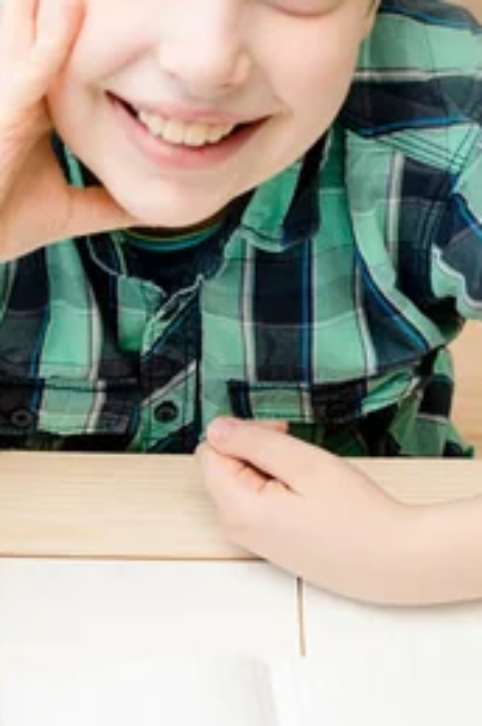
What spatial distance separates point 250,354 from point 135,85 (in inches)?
9.5

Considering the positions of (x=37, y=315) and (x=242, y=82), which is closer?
(x=242, y=82)

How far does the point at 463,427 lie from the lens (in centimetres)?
165

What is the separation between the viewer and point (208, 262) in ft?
3.07

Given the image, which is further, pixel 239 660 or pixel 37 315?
pixel 37 315

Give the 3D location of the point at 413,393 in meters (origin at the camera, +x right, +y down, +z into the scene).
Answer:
(0.10, 0.02, 1.09)

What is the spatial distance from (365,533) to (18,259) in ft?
0.74

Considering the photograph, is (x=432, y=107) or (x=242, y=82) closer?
(x=242, y=82)

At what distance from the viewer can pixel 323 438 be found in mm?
1053

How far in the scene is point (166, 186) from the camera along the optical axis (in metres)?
0.81

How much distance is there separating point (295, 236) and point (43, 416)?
18 centimetres

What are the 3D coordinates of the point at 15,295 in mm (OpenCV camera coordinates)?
(-113, -34, 945)

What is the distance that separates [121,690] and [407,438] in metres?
0.38

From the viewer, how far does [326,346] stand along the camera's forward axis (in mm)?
986

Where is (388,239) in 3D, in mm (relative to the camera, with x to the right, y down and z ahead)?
(72, -60, 924)

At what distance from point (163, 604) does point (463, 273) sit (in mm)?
227

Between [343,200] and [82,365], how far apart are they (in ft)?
0.54

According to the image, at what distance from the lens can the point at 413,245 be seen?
3.04ft

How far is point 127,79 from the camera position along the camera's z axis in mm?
772

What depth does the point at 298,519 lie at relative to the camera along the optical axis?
845mm

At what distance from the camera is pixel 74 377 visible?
98cm
